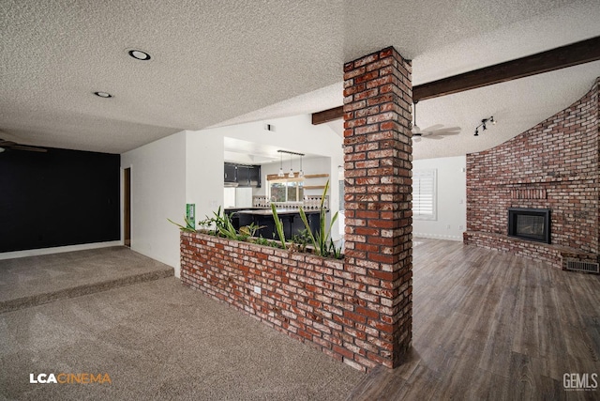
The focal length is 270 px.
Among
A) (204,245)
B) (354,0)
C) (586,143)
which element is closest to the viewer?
(354,0)

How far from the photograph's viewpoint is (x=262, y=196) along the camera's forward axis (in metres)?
10.1

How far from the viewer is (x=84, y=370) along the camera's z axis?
6.96 feet

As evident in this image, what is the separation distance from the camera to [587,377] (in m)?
1.89

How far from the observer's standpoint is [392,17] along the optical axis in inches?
64.8

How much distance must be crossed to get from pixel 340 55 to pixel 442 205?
7404mm

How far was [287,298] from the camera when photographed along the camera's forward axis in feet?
8.42

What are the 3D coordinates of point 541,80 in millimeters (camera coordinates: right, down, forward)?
(3619, -1799, 3975)

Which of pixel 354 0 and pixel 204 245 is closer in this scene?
pixel 354 0

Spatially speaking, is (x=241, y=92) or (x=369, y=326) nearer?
(x=369, y=326)

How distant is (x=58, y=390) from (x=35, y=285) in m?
2.69

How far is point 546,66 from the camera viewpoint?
312 cm

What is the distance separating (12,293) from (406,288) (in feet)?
15.7

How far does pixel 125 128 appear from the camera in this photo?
13.9 ft

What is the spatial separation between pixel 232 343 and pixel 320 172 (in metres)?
6.18

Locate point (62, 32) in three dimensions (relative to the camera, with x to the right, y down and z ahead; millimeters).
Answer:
(-1557, -1100, 1737)

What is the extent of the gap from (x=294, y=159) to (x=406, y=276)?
6.67 m

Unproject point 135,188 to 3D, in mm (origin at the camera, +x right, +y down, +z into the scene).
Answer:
(-3758, -278, 6055)

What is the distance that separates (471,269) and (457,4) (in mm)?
4492

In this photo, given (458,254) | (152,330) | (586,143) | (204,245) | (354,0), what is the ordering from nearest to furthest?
(354,0)
(152,330)
(204,245)
(586,143)
(458,254)

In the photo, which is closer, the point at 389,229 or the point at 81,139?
the point at 389,229

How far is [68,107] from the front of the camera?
3225mm

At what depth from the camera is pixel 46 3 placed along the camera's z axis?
147 centimetres
